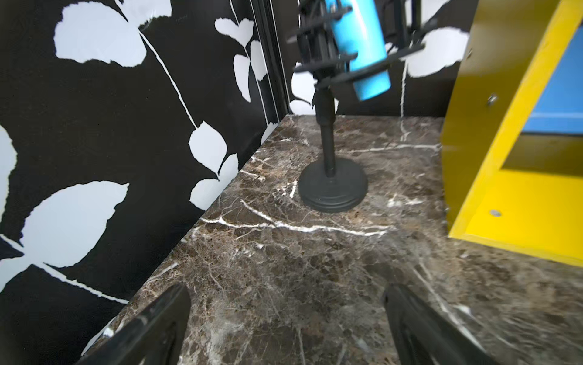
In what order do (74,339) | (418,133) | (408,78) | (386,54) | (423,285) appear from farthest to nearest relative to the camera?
(408,78), (418,133), (74,339), (423,285), (386,54)

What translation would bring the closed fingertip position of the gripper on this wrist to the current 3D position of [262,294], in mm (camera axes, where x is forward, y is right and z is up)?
(136, -27, -74)

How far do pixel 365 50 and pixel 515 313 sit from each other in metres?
0.24

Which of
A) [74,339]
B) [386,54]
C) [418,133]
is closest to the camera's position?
[386,54]

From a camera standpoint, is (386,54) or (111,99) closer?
(386,54)

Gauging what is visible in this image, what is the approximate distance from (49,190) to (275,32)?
46.5cm

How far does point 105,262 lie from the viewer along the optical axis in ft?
0.89

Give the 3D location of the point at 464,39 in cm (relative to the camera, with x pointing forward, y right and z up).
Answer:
(35.4, 31.1, 22.4)

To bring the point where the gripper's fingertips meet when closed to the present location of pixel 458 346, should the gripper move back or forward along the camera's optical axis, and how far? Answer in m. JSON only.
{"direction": "back", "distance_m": 0.036}

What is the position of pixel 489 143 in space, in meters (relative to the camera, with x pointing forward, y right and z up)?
(0.169, 0.168, 0.026)

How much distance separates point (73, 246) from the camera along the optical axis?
0.24m

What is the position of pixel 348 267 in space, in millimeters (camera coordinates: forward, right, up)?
(233, 71, -97)

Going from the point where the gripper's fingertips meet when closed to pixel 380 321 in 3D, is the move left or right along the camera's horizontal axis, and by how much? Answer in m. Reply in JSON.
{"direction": "right", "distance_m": 0.088}

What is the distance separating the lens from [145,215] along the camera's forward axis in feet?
1.01

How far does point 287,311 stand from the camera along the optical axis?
8.41 inches

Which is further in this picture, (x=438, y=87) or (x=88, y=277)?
(x=438, y=87)

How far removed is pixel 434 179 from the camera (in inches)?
11.75

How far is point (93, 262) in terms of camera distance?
261mm

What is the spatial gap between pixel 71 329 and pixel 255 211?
25.6 cm

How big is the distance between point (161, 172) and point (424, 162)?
0.42m

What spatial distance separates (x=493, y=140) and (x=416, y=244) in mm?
125

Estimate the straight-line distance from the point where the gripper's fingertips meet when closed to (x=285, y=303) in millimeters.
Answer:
146

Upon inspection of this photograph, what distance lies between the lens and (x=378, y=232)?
257 mm

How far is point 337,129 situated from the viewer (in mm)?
453

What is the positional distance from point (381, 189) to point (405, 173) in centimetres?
5.0

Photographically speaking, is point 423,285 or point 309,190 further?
point 309,190

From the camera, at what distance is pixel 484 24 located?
21.6 cm
